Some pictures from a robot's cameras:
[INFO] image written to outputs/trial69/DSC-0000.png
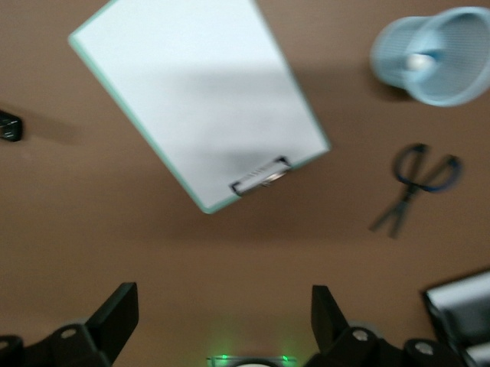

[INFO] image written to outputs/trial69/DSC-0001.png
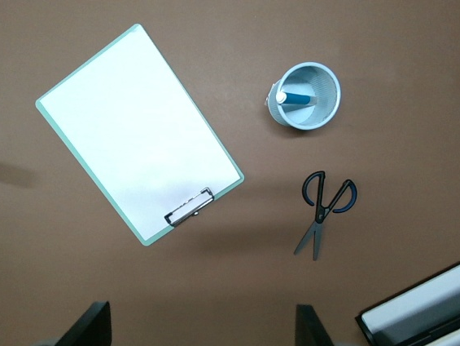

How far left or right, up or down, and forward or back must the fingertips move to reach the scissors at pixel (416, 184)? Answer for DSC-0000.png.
right 27.6 cm, up 2.6 cm and forward 29.2 cm
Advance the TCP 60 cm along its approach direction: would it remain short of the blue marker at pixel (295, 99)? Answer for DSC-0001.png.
no
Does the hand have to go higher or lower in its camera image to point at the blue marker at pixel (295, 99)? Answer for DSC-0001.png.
up
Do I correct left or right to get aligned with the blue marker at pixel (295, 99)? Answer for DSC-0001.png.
right
